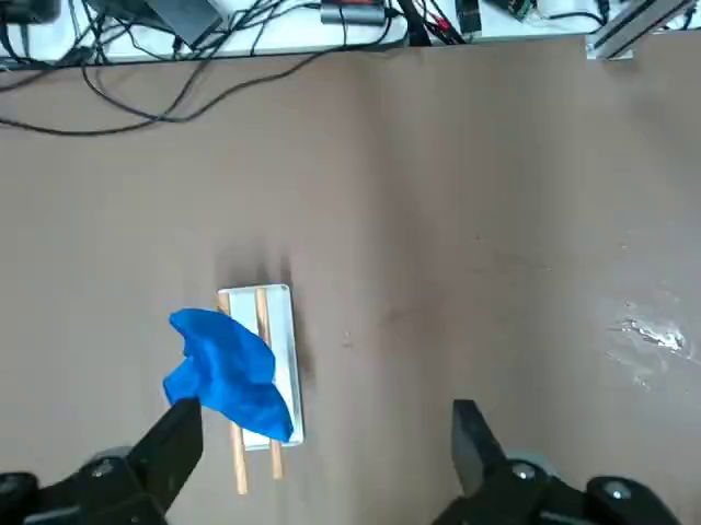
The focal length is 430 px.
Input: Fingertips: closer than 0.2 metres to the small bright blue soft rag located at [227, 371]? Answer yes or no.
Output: no
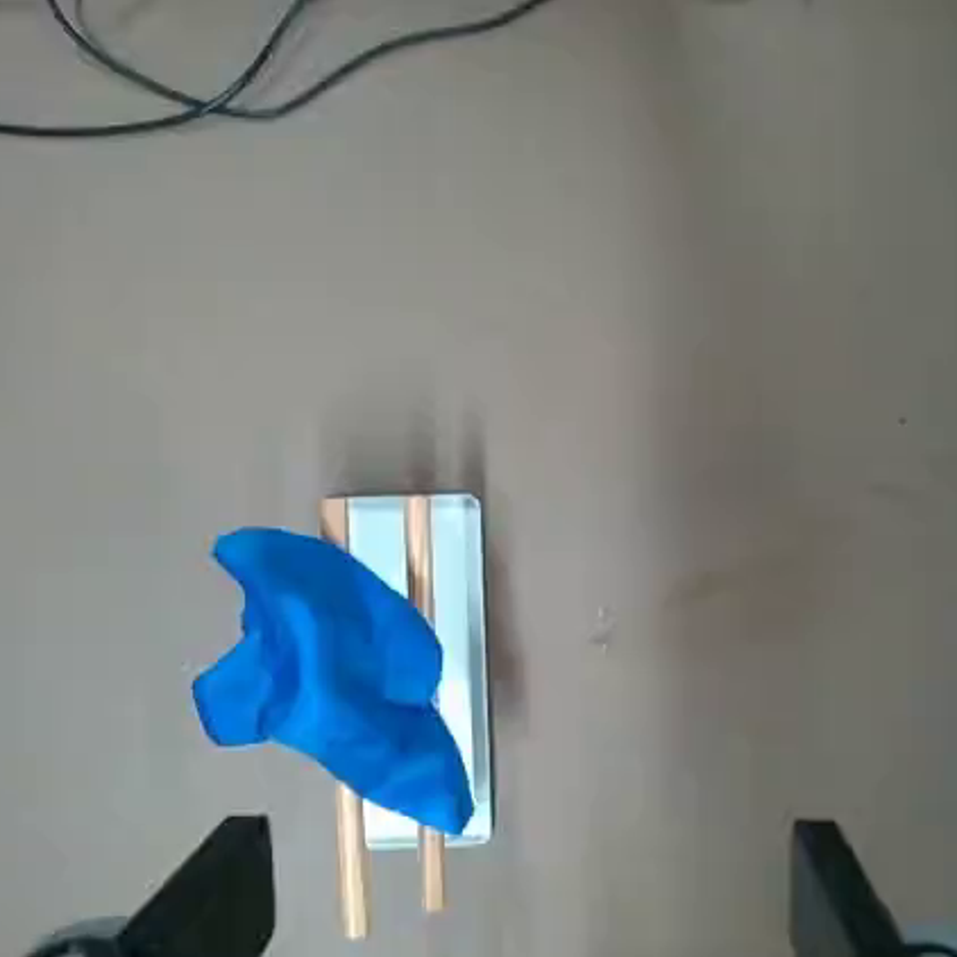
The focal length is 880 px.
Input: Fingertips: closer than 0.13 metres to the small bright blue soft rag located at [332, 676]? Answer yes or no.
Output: no
